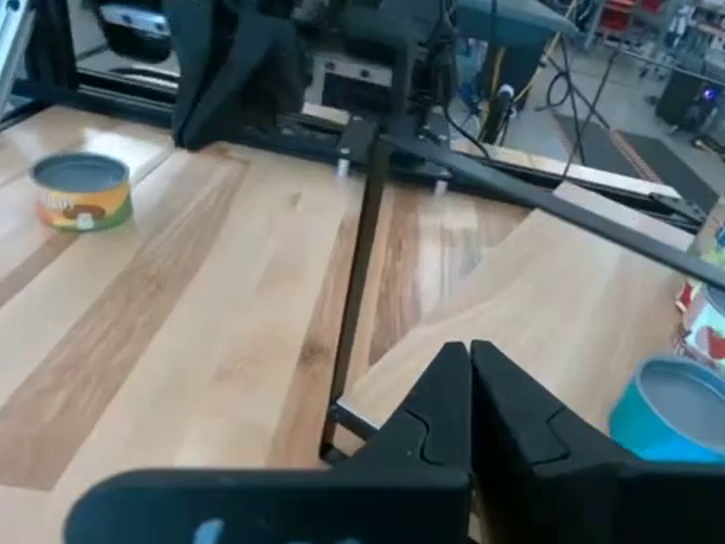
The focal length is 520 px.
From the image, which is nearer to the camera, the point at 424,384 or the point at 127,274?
the point at 424,384

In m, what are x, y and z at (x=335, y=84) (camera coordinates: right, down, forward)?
(-0.015, -0.108, 0.300)

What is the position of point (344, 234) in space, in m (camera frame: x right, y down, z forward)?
(-0.014, -0.033, 0.465)

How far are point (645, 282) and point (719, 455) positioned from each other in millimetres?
206

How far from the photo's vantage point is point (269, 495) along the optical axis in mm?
35

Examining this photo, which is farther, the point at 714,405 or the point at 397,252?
the point at 397,252

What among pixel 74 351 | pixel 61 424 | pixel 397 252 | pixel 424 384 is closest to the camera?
pixel 424 384

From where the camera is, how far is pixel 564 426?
6.5 centimetres

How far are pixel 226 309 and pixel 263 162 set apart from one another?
0.240 meters

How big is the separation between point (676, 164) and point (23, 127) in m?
3.828

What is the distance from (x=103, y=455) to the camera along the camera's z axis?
0.262m

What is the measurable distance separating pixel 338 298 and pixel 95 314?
15.8 cm

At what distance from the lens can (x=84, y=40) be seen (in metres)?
0.578

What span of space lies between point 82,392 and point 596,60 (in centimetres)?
489.0

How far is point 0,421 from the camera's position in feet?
0.885

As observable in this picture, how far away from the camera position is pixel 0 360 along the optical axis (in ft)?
0.986

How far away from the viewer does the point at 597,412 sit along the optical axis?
269 mm

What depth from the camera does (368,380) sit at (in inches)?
10.45

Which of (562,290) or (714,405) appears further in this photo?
(562,290)

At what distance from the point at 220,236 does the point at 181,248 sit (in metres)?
0.034

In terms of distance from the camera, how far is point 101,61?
0.651 m

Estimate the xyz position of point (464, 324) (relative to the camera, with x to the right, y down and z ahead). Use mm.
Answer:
(64, 32, 314)

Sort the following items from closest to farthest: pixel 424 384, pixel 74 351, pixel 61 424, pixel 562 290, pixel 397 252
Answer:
pixel 424 384 < pixel 61 424 < pixel 74 351 < pixel 562 290 < pixel 397 252
